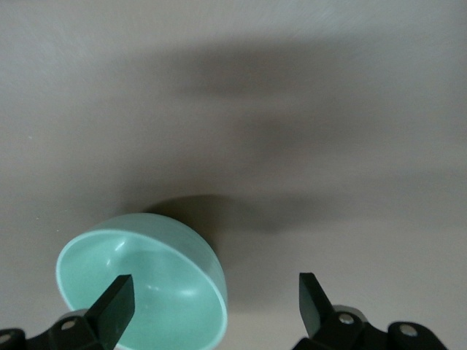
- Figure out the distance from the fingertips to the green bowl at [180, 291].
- 11.0 cm
